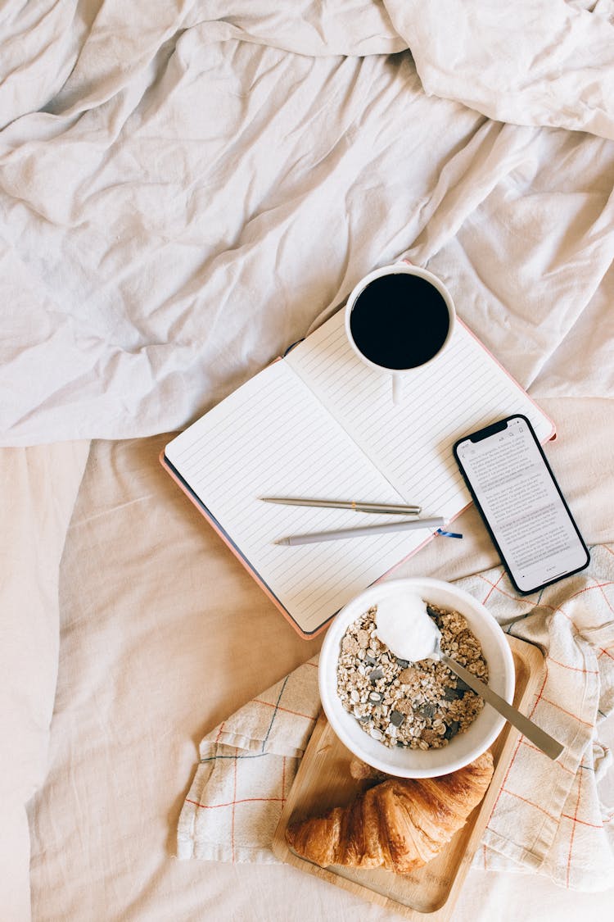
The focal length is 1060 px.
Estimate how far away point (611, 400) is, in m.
0.953
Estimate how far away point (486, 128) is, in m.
0.935
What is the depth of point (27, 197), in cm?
89.5
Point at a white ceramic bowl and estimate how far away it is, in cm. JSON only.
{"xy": [458, 742], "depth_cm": 84.1}
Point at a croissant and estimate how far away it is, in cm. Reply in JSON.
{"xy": [394, 820], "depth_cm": 82.6}
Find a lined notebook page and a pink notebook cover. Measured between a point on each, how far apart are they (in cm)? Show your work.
Lined notebook page: at (290, 465), depth: about 93.0 cm
Pink notebook cover: at (248, 563), depth: about 92.2 cm
Offset across the image: about 9.2 cm
Depth offset = 93.0 - 92.2 = 0.8 cm
Straight-line distance = sqrt(offset across the image^2 + depth offset^2) = sqrt(9.2^2 + 0.8^2) = 9.2 cm
